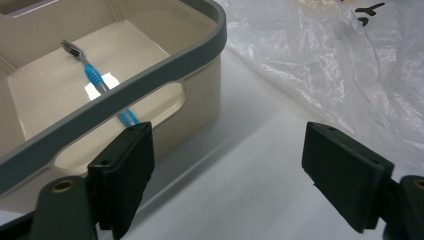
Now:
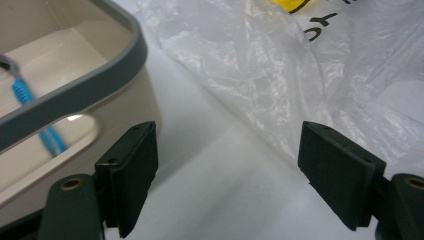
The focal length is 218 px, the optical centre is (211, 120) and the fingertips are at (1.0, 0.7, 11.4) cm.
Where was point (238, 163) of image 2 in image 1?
[297, 138]
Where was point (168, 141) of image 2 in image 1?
[227, 119]
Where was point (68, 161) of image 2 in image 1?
[157, 126]
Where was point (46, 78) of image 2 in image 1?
[109, 63]
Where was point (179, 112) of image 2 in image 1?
[235, 93]
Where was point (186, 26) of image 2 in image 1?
[235, 17]
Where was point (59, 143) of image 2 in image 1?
[133, 117]
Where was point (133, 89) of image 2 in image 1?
[212, 66]
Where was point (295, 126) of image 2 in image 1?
[351, 105]
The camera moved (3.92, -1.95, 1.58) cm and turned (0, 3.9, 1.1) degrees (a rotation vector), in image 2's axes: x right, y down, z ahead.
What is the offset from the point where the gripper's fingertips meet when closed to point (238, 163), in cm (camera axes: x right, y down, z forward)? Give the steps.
Match in image 1: (297, 138)
Lens distortion: small
With the camera's turn undone = (297, 138) rotated by (0, -3.9, -1.1) degrees = (281, 136)
Disparity in x = 281 - 238 = 43 px
Pixels from centre = 281 - 211 = 70 px
Depth = (focal length × move right - pixels from centre × move ahead) / disparity = (218 × 3.92 - 70 × 1.58) / 43 = (854.56 - 110.6) / 43 = 743.96 / 43 = 17.3 cm
Right of the camera = (x - centre x) × depth / focal length = (238 - 211) × 17.3 / 218 = 2.1 cm
Down from the camera = (y - centre y) × depth / focal length = (163 - 120) × 17.3 / 218 = 3.4 cm
From the fingertips = (right, down, depth) - fingertips = (2.1, 3.4, 17.3) - (1.0, 0.7, 11.4) = (1.1, 2.7, 5.9) cm
Would the fingertips close on that exact spot? no
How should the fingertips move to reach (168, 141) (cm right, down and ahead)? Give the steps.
Match in image 1: (227, 119)
Lens distortion: small
With the camera's turn undone = (227, 119) rotated by (0, -3.9, -1.1) degrees = (212, 119)
Disparity in x = 212 - 168 = 44 px
Pixels from centre = 212 - 211 = 1 px
Depth = (focal length × move right - pixels from centre × move ahead) / disparity = (218 × 3.92 - 1 × 1.58) / 44 = (854.56 - 1.58) / 44 = 852.98 / 44 = 19.4 cm
Right of the camera = (x - centre x) × depth / focal length = (168 - 211) × 19.4 / 218 = -3.8 cm
Down from the camera = (y - centre y) × depth / focal length = (141 - 120) × 19.4 / 218 = 1.9 cm
From the fingertips = (right, down, depth) - fingertips = (-3.8, 1.9, 19.4) - (1.0, 0.7, 11.4) = (-4.8, 1.2, 8.0) cm
Would the fingertips close on that exact spot? no
